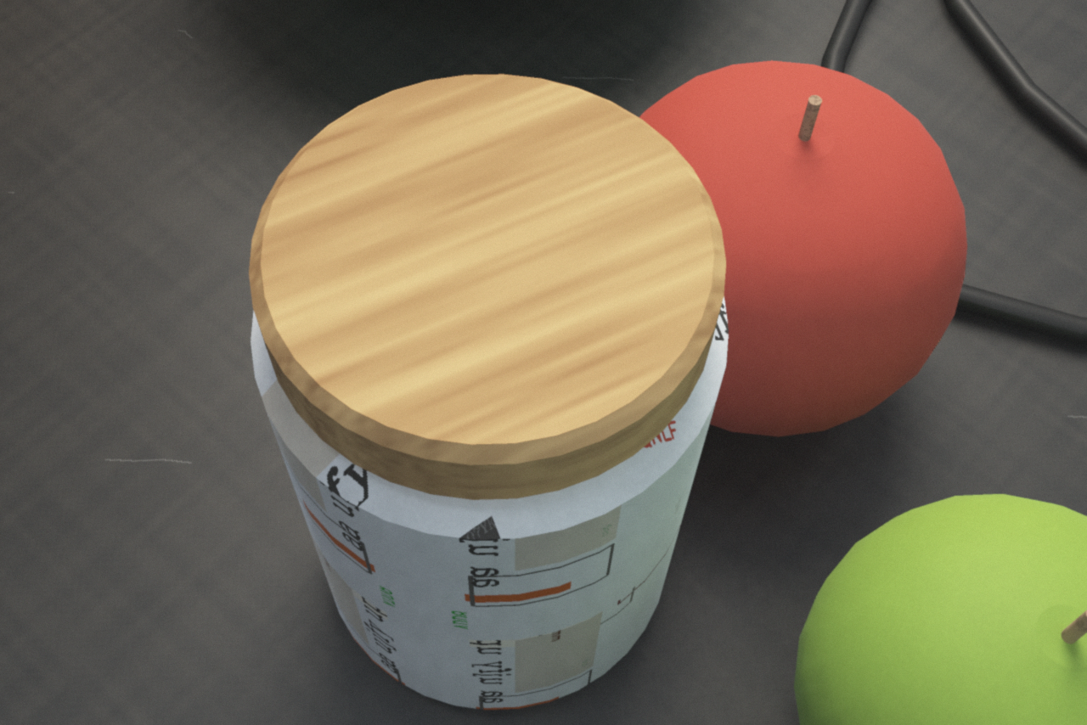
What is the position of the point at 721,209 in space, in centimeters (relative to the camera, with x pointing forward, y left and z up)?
(23.9, -3.4, 2.9)

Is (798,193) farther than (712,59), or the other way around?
(712,59)

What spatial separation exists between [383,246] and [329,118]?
0.174 metres

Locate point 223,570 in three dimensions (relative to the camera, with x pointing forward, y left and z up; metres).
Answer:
(0.275, 0.070, -0.045)

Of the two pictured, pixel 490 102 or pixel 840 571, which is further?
pixel 840 571

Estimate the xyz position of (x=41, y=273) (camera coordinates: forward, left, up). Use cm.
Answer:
(31.3, 12.5, 2.2)

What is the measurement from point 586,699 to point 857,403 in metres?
0.083

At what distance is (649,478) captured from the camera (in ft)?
0.596

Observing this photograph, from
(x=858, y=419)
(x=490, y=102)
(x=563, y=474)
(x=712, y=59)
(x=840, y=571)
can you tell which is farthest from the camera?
(x=712, y=59)

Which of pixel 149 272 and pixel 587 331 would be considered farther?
pixel 149 272

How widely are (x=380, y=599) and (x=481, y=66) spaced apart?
18.5 centimetres

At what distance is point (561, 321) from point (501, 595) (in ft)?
0.164

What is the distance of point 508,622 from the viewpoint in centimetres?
20.9

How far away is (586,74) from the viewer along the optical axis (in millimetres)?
351

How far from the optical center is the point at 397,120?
190mm

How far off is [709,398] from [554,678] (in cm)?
8.0

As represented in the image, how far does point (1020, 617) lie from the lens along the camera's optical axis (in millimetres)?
203

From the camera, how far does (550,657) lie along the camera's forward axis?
0.229 m

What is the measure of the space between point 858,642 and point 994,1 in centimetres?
23.2

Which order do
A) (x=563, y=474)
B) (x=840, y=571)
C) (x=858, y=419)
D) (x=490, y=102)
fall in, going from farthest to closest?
(x=858, y=419)
(x=840, y=571)
(x=490, y=102)
(x=563, y=474)

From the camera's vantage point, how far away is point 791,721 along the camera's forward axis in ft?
0.854

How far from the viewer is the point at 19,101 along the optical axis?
0.342m

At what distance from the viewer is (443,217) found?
181 millimetres
